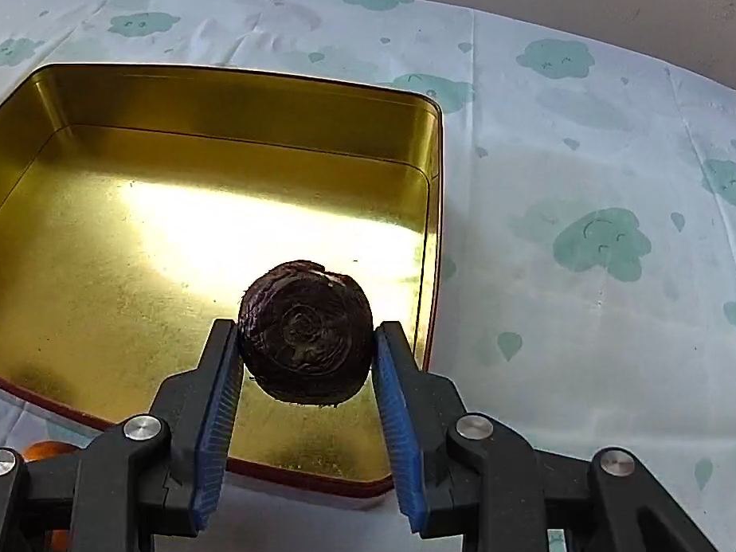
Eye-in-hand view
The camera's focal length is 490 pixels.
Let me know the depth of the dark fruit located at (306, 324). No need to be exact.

4in

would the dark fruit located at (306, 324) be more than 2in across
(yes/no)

No

